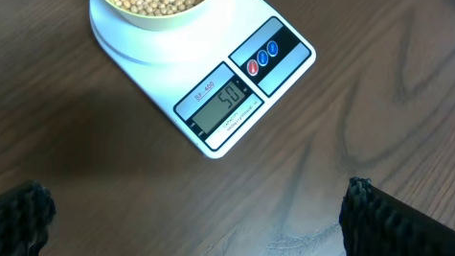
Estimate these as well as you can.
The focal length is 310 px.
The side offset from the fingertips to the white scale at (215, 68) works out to 15 mm right.
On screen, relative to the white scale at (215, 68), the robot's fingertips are lower.
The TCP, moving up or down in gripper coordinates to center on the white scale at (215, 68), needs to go 37 mm down.
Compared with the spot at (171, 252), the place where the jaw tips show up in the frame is higher.
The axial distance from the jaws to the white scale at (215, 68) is 201 mm.
